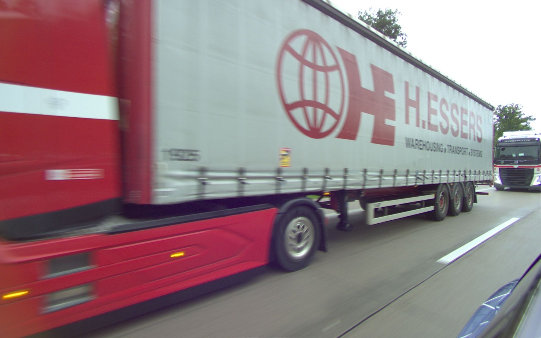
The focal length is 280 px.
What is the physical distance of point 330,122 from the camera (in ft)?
14.3

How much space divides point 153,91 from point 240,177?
1.31 m

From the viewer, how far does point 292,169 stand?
3.79 metres

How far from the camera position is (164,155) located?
8.95ft

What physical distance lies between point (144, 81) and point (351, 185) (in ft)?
11.6

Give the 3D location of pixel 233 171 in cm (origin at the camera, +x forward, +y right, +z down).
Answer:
(314, -38, 6)

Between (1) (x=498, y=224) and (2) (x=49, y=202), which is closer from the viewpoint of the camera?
(2) (x=49, y=202)

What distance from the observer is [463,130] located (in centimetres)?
864

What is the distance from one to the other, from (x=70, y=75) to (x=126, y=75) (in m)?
0.42

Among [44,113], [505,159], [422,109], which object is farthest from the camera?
[505,159]

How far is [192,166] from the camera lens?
9.63ft

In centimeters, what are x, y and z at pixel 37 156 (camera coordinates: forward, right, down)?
(211, -173, -7)

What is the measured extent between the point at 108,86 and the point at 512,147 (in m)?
25.3

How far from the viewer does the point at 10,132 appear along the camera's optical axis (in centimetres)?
201

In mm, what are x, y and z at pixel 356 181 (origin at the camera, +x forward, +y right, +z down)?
(4852, 1549, 265)

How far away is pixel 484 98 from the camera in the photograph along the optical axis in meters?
10.2

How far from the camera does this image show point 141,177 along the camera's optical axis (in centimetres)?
260

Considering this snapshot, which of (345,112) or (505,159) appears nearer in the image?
(345,112)

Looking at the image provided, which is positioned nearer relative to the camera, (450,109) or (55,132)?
(55,132)

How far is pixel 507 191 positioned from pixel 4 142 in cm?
2253

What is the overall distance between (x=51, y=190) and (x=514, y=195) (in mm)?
19323

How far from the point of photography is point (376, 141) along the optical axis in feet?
17.3

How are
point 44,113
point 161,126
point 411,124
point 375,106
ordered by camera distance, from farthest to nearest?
point 411,124
point 375,106
point 161,126
point 44,113
